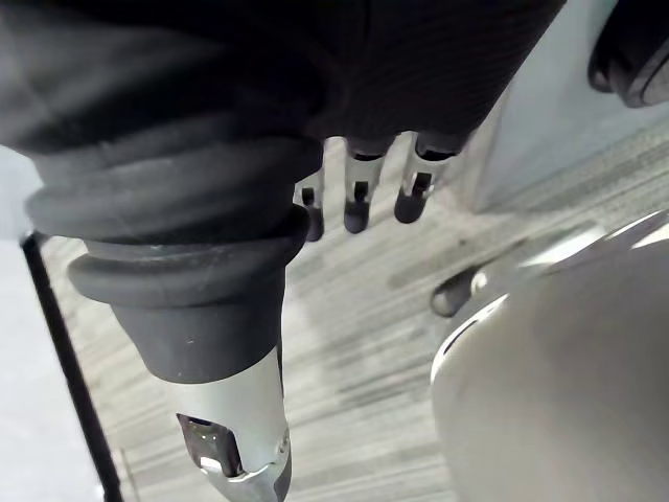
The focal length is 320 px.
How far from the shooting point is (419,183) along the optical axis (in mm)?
141

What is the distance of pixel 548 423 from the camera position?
119mm

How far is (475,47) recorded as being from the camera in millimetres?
55

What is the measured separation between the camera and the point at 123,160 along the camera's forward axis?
0.155 ft

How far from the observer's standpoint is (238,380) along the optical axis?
3.05 inches

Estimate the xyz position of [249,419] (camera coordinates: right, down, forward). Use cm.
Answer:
(-2.1, 4.2, 8.7)

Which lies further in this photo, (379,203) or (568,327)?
(379,203)

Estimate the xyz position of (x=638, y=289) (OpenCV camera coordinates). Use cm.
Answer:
(10.5, 0.8, 10.6)

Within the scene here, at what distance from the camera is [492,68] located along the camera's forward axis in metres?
0.06

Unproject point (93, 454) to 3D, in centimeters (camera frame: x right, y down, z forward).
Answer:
(-66.0, 53.5, 88.5)

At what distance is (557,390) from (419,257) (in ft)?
1.66

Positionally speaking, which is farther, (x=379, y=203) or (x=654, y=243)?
(x=379, y=203)

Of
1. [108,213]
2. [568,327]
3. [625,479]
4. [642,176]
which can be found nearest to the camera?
[108,213]

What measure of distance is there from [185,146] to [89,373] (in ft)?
3.89

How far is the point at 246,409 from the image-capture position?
84mm

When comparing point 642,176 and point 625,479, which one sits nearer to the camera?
point 625,479

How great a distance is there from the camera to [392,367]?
634 mm

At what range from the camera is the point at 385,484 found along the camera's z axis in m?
0.64

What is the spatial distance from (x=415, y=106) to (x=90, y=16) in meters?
0.06

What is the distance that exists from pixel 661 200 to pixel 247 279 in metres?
0.70

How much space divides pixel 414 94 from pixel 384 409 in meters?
0.67

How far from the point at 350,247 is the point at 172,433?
68.1cm

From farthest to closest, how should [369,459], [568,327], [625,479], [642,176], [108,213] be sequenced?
[369,459], [642,176], [568,327], [625,479], [108,213]
